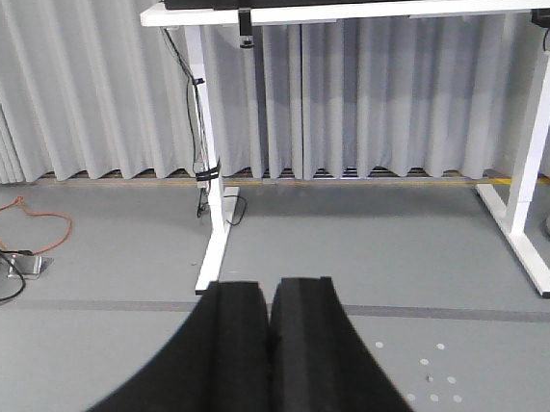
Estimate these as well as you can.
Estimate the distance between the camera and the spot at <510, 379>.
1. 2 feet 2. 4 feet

2. 4 feet

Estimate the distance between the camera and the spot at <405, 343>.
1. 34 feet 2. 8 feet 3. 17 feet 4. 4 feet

4. 4 feet

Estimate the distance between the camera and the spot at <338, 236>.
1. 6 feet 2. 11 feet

1. 6 feet

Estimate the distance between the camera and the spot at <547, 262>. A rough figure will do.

5 feet

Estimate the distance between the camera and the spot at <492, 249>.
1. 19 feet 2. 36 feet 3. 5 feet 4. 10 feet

3. 5 feet

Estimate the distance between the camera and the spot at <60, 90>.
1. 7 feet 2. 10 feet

1. 7 feet

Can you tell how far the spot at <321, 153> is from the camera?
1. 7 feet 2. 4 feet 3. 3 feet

1. 7 feet

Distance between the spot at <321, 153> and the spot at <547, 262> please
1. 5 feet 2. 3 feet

2. 3 feet

